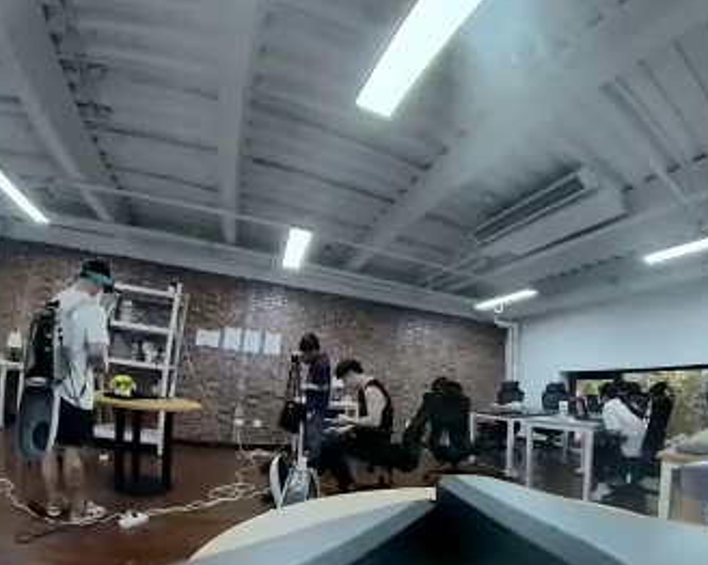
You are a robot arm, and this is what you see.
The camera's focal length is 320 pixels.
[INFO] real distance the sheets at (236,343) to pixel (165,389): 3.9 ft.
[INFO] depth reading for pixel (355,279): 16.5 ft.
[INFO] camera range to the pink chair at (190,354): Not in this picture.
